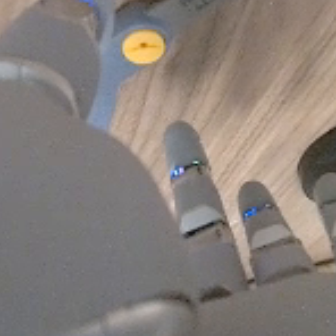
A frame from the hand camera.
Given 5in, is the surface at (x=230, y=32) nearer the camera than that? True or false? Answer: False.
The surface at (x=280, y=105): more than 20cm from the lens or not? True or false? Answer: True.
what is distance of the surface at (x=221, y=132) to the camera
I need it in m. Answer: 0.272m.
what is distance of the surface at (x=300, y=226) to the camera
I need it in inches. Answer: 14.7in.
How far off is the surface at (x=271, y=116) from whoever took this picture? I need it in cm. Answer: 26.5cm.
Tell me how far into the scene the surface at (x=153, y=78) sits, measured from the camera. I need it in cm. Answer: 23.1cm.
